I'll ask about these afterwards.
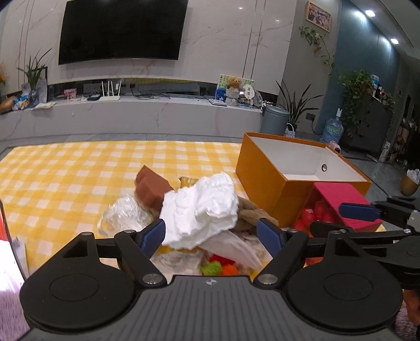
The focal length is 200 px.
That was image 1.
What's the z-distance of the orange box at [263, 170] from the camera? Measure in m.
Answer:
0.38
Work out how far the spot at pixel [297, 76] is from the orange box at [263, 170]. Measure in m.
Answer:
2.10
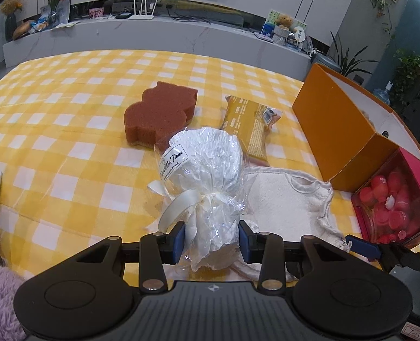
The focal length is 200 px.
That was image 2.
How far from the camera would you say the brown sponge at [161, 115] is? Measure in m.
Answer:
0.23
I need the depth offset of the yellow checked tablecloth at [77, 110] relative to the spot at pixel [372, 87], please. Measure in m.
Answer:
-1.50
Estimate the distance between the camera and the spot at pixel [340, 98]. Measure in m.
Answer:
0.24
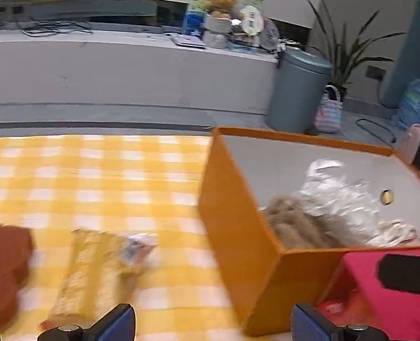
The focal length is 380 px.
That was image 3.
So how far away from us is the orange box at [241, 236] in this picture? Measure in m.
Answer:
0.35
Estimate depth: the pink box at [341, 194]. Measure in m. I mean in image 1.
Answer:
0.29
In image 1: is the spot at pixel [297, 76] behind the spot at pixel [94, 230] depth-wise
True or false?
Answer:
True
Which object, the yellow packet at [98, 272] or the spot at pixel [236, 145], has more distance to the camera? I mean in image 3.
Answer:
spot at pixel [236, 145]
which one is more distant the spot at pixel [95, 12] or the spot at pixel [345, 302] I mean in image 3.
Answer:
spot at pixel [95, 12]
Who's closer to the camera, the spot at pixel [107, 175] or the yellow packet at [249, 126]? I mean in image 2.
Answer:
spot at pixel [107, 175]
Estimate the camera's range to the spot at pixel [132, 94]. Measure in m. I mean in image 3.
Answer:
1.72
